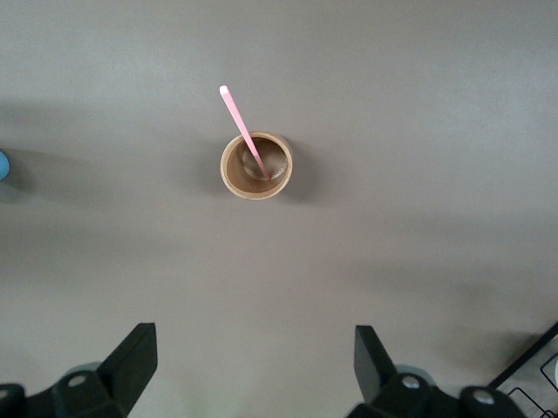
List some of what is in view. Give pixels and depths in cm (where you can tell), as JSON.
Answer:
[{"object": "tan cup", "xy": [254, 166]}, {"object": "chopstick", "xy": [243, 134], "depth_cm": 36.9}]

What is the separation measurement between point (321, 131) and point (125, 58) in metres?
0.306

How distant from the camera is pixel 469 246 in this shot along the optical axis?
52.5cm

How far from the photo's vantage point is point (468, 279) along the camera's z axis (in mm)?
537

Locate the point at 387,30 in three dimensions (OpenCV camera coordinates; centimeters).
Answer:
(14.6, -24.8, 46.0)

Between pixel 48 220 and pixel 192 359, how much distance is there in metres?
0.343

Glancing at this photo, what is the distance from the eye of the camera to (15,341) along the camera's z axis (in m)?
0.618

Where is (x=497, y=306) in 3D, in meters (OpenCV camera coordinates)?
(0.352, 0.158, 0.545)

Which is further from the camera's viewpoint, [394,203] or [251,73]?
[394,203]

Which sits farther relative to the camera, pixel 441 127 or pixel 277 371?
pixel 277 371

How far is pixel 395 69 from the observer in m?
0.471

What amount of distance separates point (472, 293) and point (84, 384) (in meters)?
0.581

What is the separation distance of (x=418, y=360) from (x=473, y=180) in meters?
0.318

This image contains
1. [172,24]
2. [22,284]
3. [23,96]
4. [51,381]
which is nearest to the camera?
[172,24]

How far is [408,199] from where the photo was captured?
1.685ft

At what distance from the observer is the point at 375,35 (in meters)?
0.463

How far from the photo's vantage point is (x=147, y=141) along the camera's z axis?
1.695 ft

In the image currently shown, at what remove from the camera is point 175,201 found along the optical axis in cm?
53.7
